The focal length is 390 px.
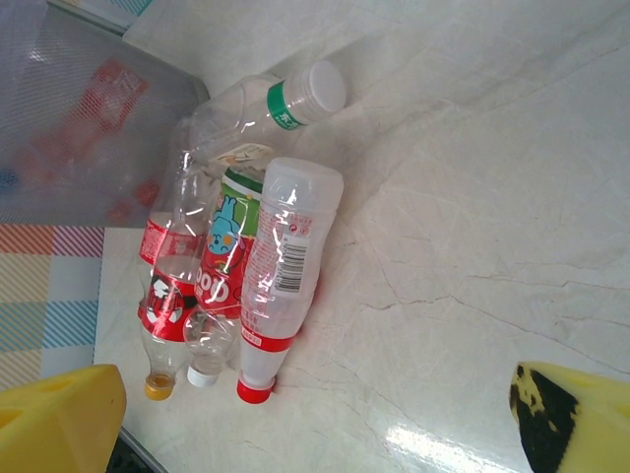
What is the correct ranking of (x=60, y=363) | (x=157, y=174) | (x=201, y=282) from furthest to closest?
(x=60, y=363) > (x=157, y=174) > (x=201, y=282)

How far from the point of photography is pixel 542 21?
0.676ft

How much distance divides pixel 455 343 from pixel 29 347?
2.532 feet

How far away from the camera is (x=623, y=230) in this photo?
17.4 cm

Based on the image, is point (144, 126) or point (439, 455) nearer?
point (439, 455)

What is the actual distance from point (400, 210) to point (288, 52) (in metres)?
0.205

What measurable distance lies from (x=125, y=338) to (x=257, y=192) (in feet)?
1.461

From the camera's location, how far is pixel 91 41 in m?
0.385

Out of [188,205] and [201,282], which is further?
[188,205]

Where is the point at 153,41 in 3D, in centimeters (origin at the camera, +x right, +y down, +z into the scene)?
(-26.2, -32.6, 63.8)

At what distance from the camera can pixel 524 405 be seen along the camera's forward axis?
0.289 ft

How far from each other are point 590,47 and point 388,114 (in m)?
0.119

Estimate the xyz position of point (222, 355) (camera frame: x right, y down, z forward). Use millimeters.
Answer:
(-79, 106, 347)

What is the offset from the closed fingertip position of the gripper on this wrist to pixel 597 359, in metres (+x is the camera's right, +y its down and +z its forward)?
(0.130, 0.021, 0.083)

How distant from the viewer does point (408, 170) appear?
10.21 inches

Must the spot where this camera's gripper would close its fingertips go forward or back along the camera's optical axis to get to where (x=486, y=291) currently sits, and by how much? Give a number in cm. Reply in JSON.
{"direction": "forward", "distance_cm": 12.2}

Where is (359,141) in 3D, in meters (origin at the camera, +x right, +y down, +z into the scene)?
(0.037, -0.073, 0.293)

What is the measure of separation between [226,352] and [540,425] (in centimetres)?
30.0

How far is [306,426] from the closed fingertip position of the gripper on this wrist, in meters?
0.242

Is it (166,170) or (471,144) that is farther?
(166,170)

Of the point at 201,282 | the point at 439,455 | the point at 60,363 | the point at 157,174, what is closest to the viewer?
the point at 439,455

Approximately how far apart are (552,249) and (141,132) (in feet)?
1.263

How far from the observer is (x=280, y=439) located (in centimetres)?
32.7

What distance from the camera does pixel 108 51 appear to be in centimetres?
39.9

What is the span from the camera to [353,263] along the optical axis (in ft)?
0.938

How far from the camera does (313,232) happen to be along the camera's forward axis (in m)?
0.264

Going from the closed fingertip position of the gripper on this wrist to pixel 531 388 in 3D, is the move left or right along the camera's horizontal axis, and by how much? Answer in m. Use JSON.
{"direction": "right", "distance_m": 0.048}
